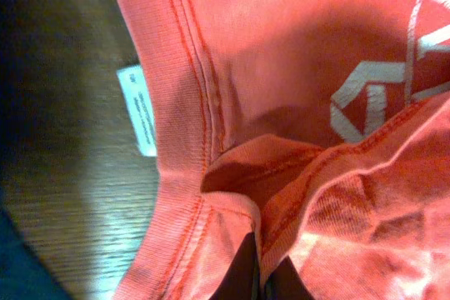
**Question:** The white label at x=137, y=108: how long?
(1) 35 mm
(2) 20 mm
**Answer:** 1

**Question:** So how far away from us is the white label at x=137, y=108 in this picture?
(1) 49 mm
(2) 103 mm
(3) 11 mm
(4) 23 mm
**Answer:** 2

